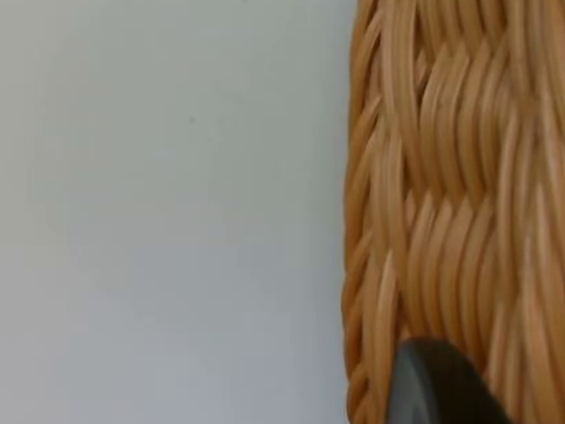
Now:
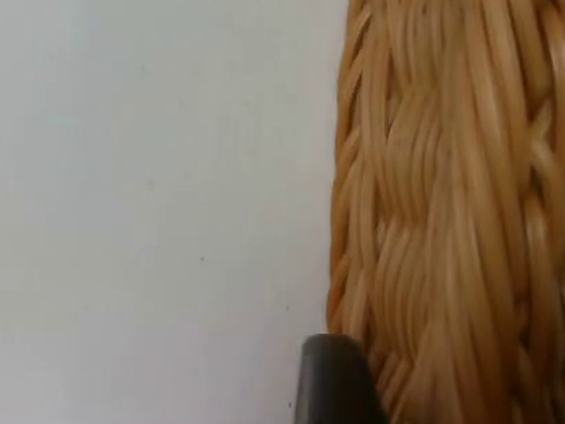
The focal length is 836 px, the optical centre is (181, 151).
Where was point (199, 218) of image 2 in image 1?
[154, 5]
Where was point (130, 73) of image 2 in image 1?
out of view
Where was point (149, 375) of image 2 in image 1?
[116, 86]
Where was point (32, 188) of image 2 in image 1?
out of view
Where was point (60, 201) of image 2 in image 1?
out of view
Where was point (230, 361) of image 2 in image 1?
[165, 92]
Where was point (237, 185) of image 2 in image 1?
out of view
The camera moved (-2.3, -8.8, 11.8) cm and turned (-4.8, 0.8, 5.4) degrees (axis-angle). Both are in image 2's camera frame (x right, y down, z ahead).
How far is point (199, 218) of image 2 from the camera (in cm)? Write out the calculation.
Same point in image 1: (154, 5)
Lens distortion: small
Without the rotation = (154, 5) rotated by (4.8, -0.8, -5.4) degrees = (124, -65)
Parallax in y = -65 - 218 = -283 px
Pixels from centre = -65 - 151 = -216 px
Depth = (focal length * move down - pixels from centre * move ahead) / parallax = (836 * (-8.8) - (-216) * 11.8) / (-283) = (-7356.8 - (-2548.8)) / (-283) = -4808 / (-283) = 17.0 cm
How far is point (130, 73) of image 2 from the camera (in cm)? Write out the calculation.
Same point in image 1: out of view, so can't triangulate
Depth: about 16.5 cm
